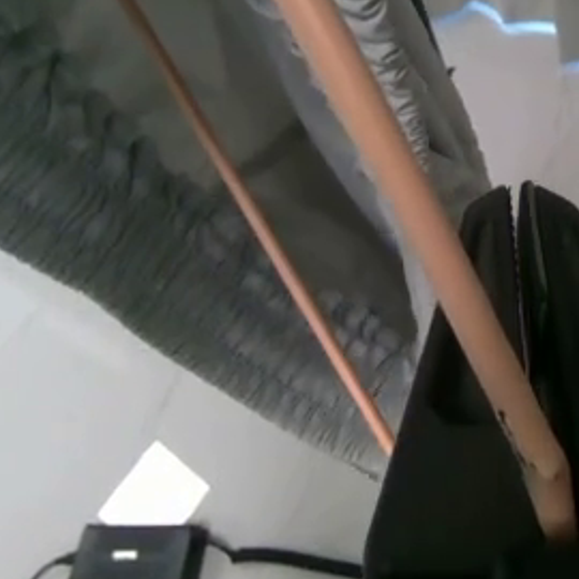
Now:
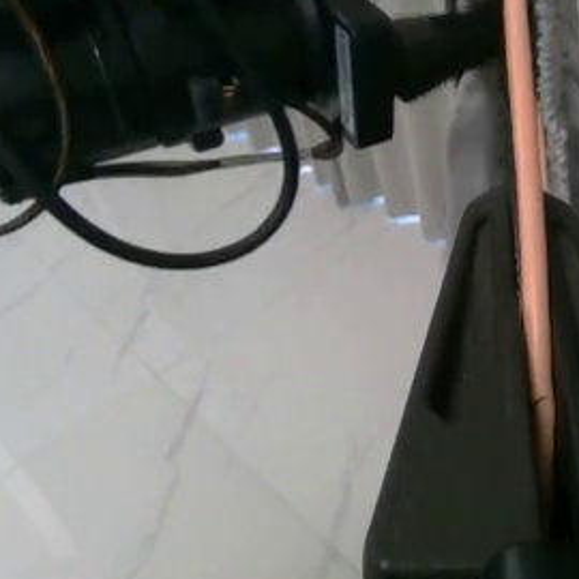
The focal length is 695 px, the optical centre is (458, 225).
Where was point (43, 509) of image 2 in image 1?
[70, 355]
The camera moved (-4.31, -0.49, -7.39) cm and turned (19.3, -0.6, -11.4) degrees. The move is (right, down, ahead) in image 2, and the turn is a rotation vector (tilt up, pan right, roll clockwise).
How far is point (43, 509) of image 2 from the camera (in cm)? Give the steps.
In image 1: (70, 355)
Lens distortion: too large to triangulate
Depth by eye ≈ 131.2 cm
